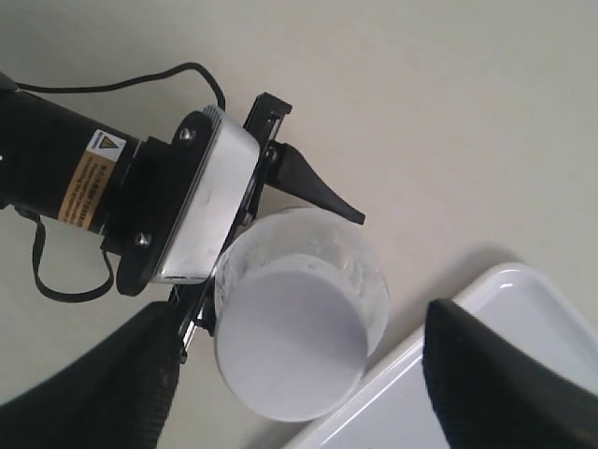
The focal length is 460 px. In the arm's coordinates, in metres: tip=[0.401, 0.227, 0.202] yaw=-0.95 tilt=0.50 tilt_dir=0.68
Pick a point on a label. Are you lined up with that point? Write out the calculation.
Label: pixel (94, 170)
Spot straight below the gripper: (302, 295)
Offset right in the picture ≈ -0.109 m
Offset up in the picture ≈ 0.067 m
Picture right, in the arm's axes = (cos(yaw), sin(yaw)) = (cos(-0.95), sin(-0.95)) = (0.582, -0.813)
Picture up, in the arm's axes = (-sin(yaw), cos(yaw)) = (0.813, 0.582)
Move = offset right × picture right + offset up × picture up = -0.109 × (0.582, -0.813) + 0.067 × (0.813, 0.582) = (-0.009, 0.128) m
New position = tip + move = (0.401, 0.227) + (-0.009, 0.128) = (0.392, 0.355) m
Distance to move = √((-0.009)² + 0.128²) = 0.128 m
Lined up (within 0.02 m)? 0.128 ≥ 0.02, so no
